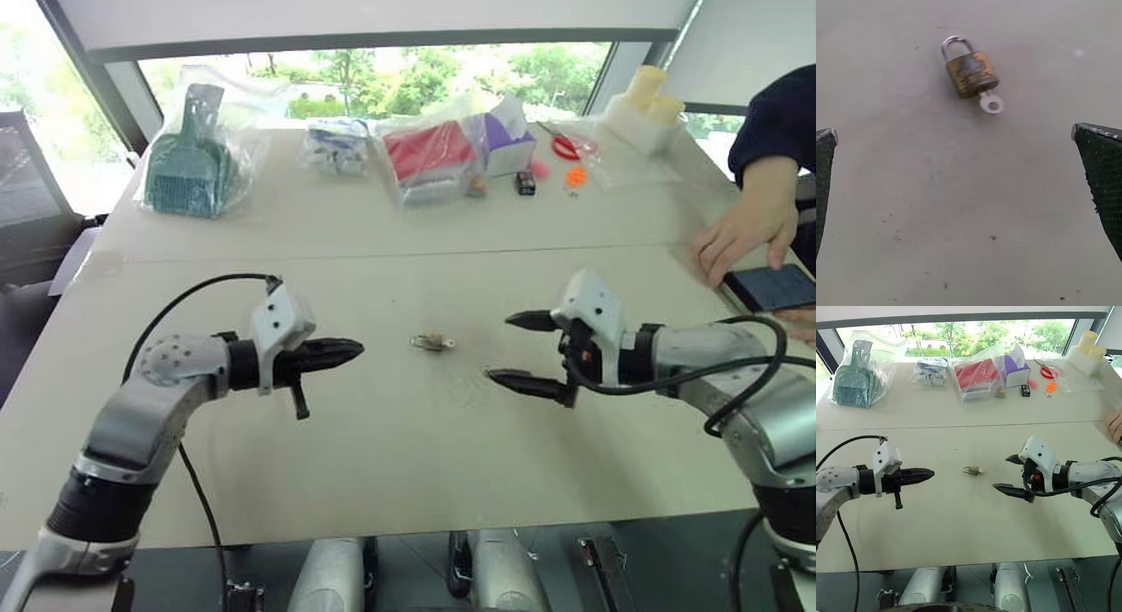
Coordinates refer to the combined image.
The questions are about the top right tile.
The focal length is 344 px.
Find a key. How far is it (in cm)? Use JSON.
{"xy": [990, 101], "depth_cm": 19.7}
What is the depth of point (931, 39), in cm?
22.9
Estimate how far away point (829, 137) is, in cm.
9.7
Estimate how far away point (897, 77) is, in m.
0.216
